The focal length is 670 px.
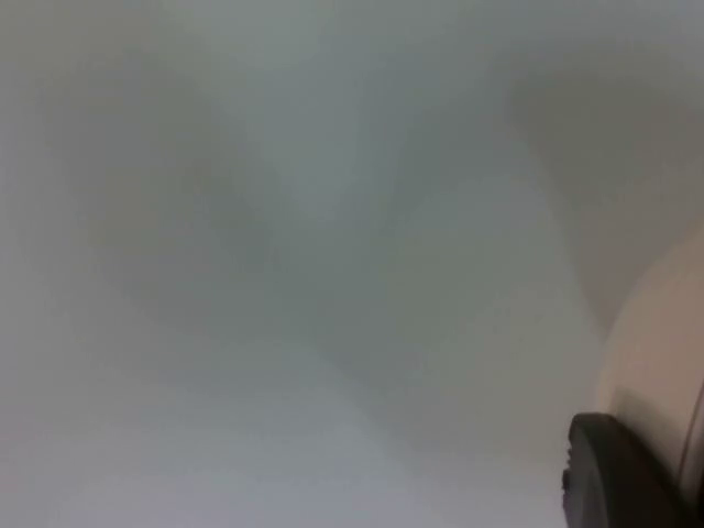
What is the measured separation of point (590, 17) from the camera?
20.6cm

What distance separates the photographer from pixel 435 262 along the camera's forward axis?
206 millimetres

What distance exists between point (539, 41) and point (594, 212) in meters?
0.055

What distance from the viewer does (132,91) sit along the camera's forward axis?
20.2cm

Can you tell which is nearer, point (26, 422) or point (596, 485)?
point (596, 485)

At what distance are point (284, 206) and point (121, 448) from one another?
91mm

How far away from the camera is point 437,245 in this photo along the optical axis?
0.206 m

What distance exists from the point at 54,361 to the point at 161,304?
0.037 metres

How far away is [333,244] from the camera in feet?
0.666

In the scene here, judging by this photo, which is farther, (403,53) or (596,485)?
(403,53)

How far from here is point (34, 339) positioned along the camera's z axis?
0.207m

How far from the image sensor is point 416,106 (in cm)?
20.6

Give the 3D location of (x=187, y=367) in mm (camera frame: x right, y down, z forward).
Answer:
(-52, 28, 209)

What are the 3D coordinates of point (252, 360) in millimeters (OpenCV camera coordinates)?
(-32, 26, 206)

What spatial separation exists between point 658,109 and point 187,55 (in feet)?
0.471

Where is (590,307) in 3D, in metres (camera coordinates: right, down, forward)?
(0.073, 0.010, 0.213)

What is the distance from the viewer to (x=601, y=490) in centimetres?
9.5

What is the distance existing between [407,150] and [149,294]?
0.091 m

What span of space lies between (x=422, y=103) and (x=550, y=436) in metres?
0.112

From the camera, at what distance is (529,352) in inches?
8.36
